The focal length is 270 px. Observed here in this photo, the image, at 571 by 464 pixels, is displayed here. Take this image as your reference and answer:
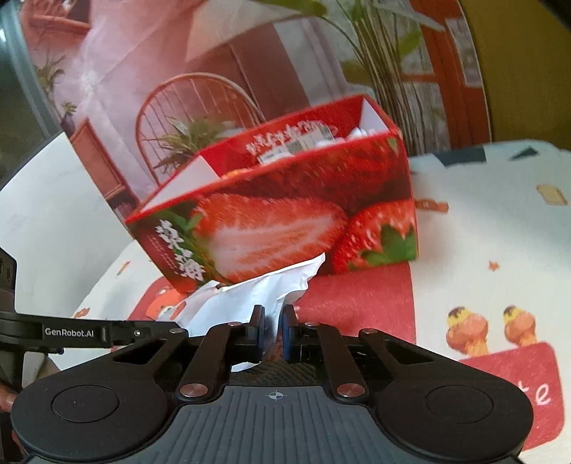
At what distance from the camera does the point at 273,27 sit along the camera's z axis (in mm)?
415

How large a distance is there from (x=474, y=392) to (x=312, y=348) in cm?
5.7

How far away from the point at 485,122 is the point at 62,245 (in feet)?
5.147

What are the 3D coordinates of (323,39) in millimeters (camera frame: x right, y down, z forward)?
(98, -424, 411)

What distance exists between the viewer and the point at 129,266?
53.1 cm

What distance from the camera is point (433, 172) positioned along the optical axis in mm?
340

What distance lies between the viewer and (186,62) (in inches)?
19.86

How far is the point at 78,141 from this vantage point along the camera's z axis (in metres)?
0.740

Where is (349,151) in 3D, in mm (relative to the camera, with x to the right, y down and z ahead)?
(56, -72, 185)

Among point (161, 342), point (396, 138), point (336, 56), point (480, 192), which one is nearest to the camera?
point (161, 342)

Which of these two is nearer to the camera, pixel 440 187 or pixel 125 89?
pixel 440 187

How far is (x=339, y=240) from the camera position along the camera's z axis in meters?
0.241

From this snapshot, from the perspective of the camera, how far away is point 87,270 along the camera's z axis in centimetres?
104.6

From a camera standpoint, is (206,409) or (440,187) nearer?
(206,409)

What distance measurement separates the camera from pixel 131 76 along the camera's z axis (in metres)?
0.546

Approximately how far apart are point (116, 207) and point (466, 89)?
3.866 feet

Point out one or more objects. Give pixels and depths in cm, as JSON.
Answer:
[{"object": "strawberry box", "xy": [286, 221], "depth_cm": 24.0}, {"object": "chair", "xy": [200, 106], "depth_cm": 58.4}]

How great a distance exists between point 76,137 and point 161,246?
85.7 cm
